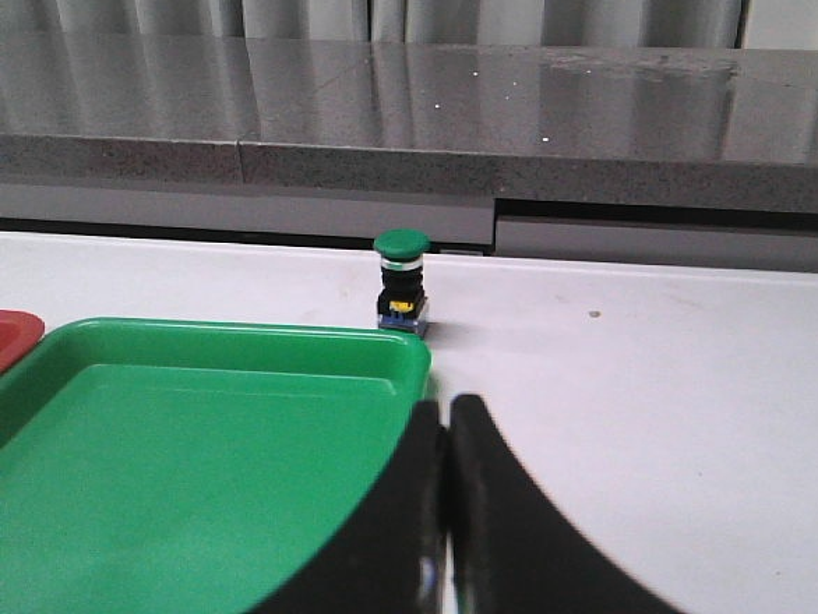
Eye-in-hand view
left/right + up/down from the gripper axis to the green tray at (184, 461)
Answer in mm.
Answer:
143mm to the left, 161mm down
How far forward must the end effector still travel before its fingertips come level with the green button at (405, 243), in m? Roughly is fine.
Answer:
0.33m
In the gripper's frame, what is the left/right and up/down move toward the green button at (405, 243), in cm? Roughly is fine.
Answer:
3cm to the left, 8cm down
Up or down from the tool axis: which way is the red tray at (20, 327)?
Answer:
down
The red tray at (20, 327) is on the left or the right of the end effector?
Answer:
left
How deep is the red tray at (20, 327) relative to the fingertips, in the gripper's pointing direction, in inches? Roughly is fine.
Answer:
12in
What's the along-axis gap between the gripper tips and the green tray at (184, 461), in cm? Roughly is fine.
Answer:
22cm
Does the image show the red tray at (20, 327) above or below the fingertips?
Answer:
above
